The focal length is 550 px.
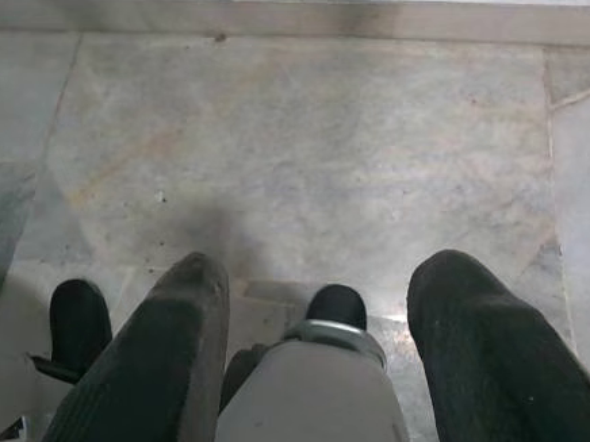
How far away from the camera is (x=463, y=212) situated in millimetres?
642

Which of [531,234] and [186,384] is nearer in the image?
[186,384]

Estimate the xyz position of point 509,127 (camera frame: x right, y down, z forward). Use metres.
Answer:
(0.247, -0.107, 0.653)

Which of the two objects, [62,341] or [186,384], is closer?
[186,384]

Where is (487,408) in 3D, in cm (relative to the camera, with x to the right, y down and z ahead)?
(2.3, 2.3, 6.7)

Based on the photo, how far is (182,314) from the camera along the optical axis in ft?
0.238

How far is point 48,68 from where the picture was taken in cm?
70.5

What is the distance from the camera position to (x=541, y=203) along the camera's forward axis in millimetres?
639

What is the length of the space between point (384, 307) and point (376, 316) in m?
0.014

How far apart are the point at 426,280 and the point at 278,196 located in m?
0.567

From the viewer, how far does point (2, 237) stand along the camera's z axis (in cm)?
68.2

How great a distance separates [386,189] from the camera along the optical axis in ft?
2.139

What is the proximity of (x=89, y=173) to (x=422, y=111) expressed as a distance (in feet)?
1.354

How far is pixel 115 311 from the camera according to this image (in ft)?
2.155

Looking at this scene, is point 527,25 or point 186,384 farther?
point 527,25

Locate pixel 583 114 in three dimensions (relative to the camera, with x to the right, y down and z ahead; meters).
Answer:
(0.330, -0.121, 0.650)

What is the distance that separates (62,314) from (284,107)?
363mm

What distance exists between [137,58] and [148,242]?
234mm

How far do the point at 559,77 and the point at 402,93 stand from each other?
18.0cm

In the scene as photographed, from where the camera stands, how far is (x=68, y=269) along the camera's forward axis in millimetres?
668

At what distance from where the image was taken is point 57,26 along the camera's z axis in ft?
2.295
